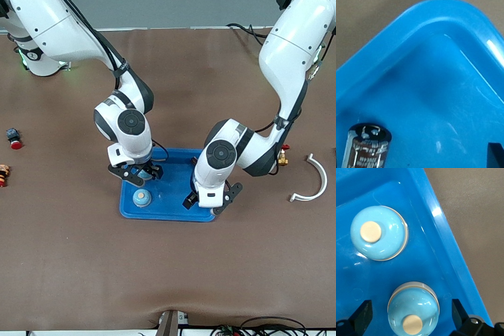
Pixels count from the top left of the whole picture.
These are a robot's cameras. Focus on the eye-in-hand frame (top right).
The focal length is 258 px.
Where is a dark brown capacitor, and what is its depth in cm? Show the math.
Position in the image: (364, 163)
Opposite edges: (343, 158), (383, 167)
Size in the image = √((383 - 343)² + (167 - 158)²) = 41 px
Actual size ≈ 2.8 cm
Depth = focal length × actual size / size in the image = 258 × 2.8 / 41 = 17.6 cm
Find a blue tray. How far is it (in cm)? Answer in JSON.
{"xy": [432, 13], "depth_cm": 14.8}
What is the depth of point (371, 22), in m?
0.179
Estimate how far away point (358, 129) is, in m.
0.177
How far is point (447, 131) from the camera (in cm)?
19.6
